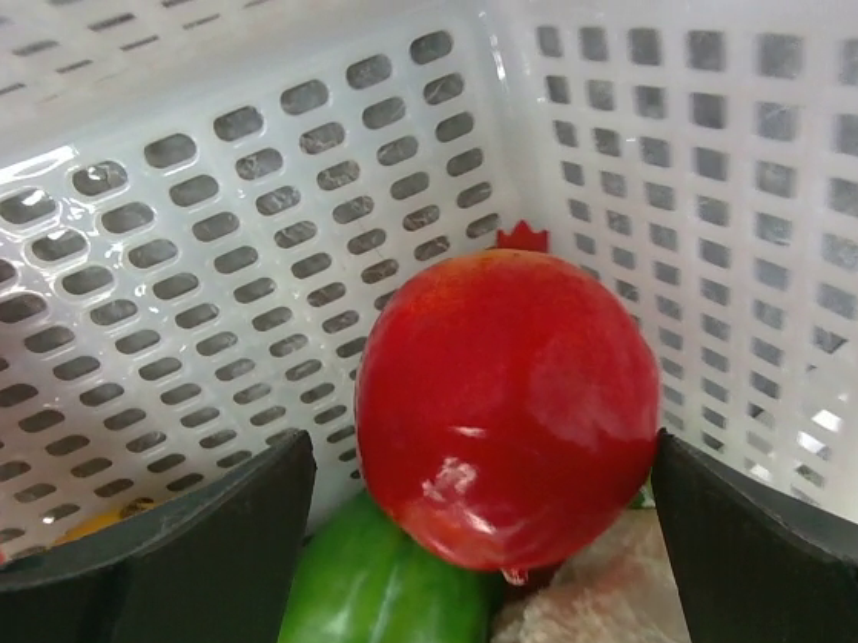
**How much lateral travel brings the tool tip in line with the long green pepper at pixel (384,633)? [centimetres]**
left 2.6 centimeters

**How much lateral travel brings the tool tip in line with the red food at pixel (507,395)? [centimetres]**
right 0.6 centimeters

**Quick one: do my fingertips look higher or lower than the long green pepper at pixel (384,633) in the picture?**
higher

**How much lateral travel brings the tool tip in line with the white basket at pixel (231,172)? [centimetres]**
left 5.7 centimeters

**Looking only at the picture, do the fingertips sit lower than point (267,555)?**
no

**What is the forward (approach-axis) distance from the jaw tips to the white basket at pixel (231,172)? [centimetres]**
4.4 centimeters

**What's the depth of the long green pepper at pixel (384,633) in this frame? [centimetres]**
15.9 centimeters

